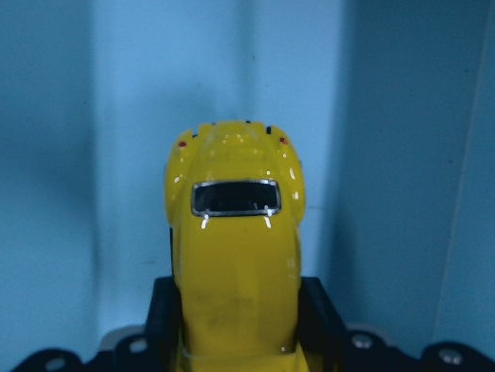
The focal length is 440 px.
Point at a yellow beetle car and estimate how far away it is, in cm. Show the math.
Position in the image: (235, 195)
Edge pixels: (172, 247), (299, 245)
Apparent size = √((299 - 172)² + (247 - 245)²) = 127 px
Physical size ≈ 3.8 cm
Depth = focal length × physical size / apparent size = 440 × 3.8 / 127 = 13.2 cm
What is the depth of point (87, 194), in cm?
19.1
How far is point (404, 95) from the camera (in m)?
0.184
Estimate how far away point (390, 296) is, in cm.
20.5
